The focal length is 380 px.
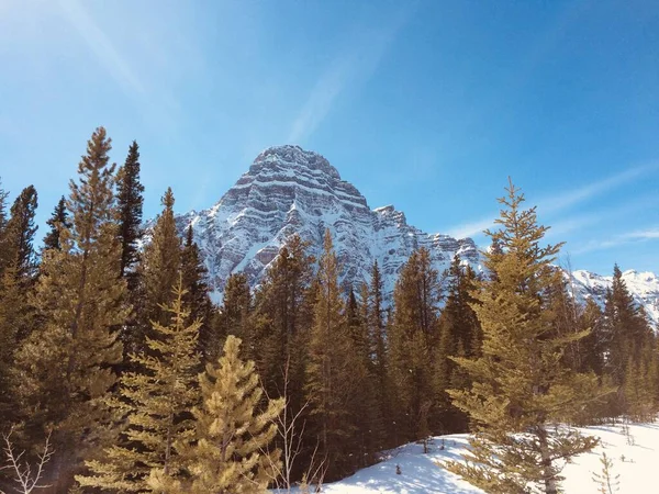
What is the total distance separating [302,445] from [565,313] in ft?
65.1

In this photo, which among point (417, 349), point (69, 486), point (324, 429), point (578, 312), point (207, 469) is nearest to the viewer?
point (207, 469)

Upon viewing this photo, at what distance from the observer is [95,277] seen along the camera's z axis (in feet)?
53.7

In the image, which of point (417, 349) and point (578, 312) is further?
point (578, 312)

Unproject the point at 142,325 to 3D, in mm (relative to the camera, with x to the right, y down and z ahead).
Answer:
(-10383, 4354, 21172)

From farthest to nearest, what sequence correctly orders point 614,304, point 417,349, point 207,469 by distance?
1. point 614,304
2. point 417,349
3. point 207,469

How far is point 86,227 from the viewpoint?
56.4 ft

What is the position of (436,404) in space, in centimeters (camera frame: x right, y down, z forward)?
(811, 1194, 2894)

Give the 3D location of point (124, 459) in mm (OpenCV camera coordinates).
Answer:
(-6563, 6809, 12234)

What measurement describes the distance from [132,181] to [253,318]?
12.3 m

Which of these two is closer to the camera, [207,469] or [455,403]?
[207,469]

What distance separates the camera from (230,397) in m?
10.3

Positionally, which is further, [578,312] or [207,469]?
[578,312]

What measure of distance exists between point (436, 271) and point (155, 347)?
30992 mm

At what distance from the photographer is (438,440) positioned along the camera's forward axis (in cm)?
2567

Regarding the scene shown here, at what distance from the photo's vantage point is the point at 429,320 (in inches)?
1543

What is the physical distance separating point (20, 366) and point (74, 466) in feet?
16.4

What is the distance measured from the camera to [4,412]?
15438mm

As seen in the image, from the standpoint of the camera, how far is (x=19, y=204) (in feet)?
102

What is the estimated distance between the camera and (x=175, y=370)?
12.1 meters

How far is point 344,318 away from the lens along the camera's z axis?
22953 mm

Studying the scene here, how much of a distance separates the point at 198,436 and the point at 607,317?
63.8 meters

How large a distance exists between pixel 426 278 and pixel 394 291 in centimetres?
355
